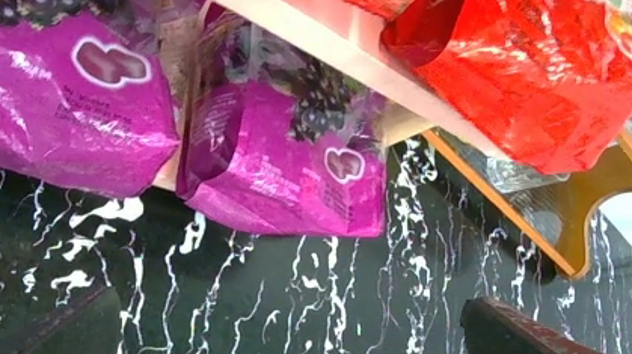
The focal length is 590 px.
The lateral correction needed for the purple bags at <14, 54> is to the left.
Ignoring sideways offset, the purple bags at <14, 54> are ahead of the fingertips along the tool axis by 126 mm.
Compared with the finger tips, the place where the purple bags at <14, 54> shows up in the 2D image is higher.
